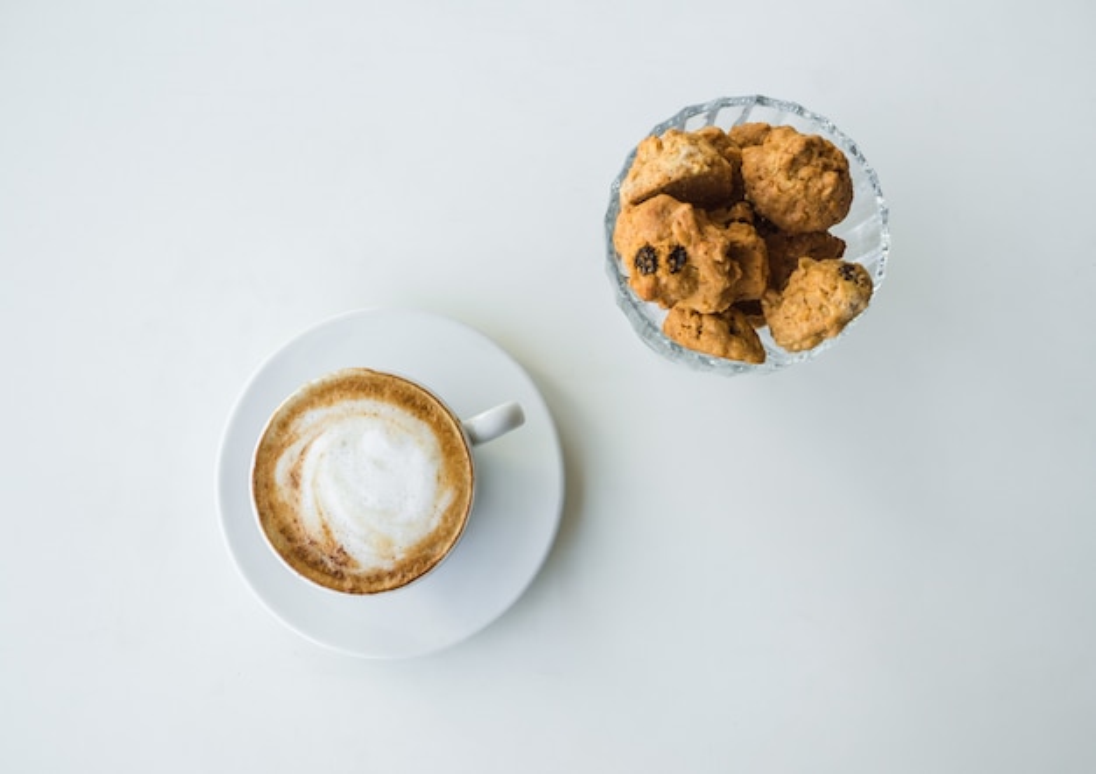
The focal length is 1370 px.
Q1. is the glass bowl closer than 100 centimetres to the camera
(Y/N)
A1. Y.

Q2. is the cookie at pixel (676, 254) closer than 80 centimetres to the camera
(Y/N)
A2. Y.

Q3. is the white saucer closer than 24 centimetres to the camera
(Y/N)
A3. N.

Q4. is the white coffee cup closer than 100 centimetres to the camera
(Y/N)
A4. Y.

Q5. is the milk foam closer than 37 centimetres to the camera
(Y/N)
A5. N.

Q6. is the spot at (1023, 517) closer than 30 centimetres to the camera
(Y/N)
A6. N.

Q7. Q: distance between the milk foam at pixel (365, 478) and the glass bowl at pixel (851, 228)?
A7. 23.5 centimetres.

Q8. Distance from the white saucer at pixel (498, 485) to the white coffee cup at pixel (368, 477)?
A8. 7.1 centimetres.

